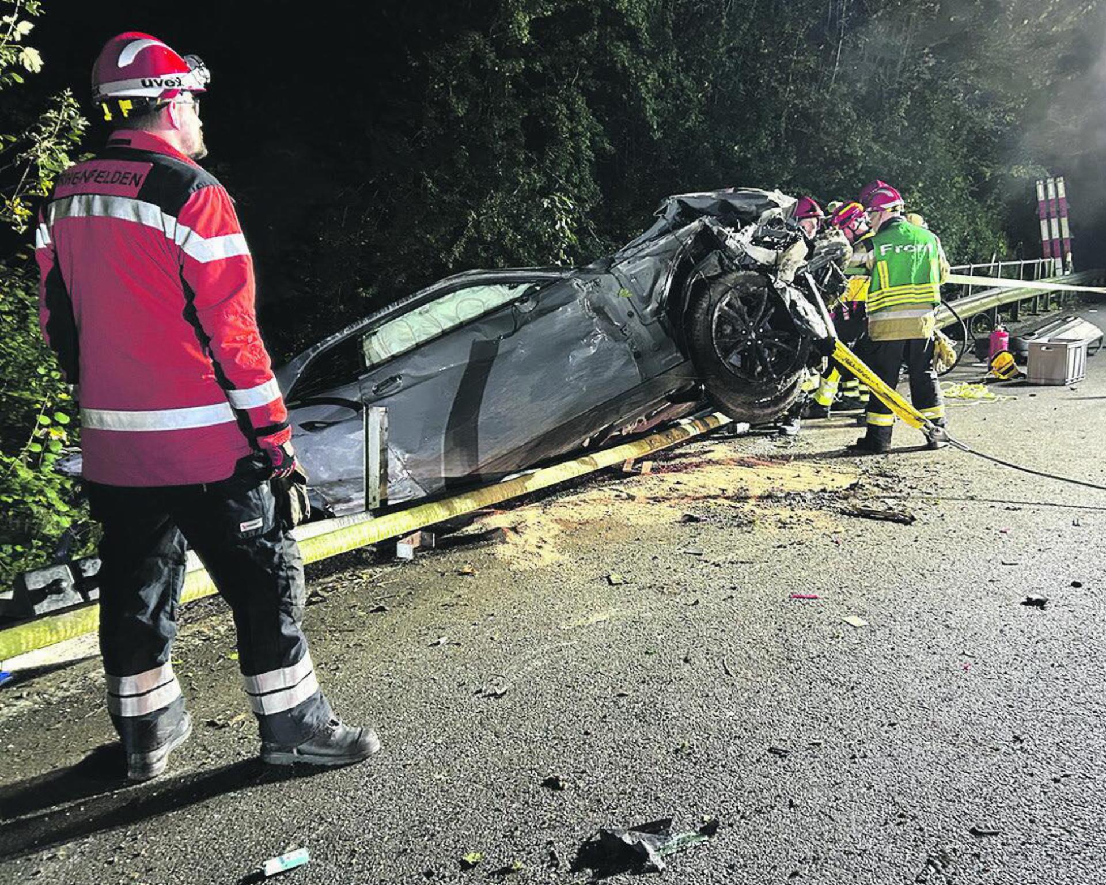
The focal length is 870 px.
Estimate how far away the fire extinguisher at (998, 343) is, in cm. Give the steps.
Endpoints: (995, 327), (995, 358)
True size ≈ 33.0 cm
Size in pixels = 358 - 327 = 31 px
Depth = focal length × true size / size in pixels = 870 × 33.0 / 31 = 926.1 cm
